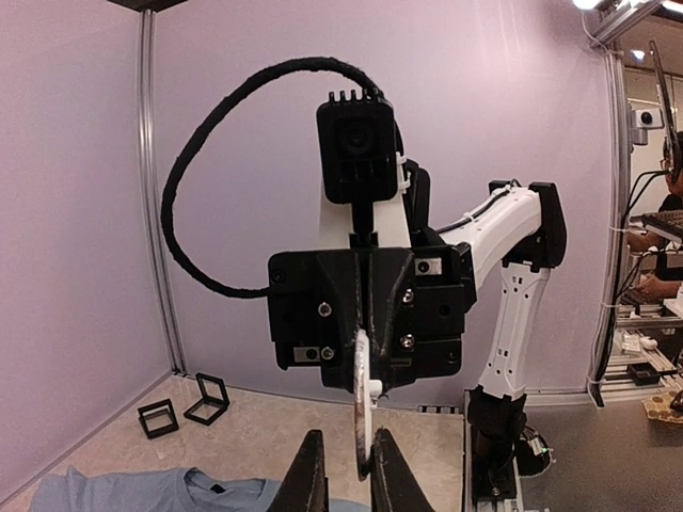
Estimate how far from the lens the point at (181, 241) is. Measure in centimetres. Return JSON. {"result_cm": 85.4}
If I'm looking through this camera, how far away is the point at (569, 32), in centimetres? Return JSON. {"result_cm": 53.5}
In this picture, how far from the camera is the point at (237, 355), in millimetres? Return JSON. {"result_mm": 890}
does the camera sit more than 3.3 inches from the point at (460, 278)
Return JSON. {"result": true}
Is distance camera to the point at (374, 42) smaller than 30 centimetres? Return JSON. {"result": false}
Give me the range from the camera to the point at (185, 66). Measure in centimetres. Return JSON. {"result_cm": 75.2}
